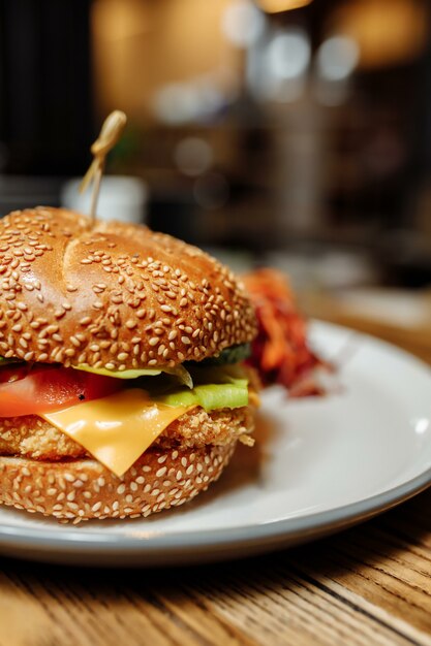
How far into the scene is the wooden skewer, counting from the camera?

15 in

How distant is the wooden skewer at (101, 153) from the melted cheese slice at (117, 425)?

5 in

What's the depth of the melted cheese slice at (117, 425) in this frame?

13 in

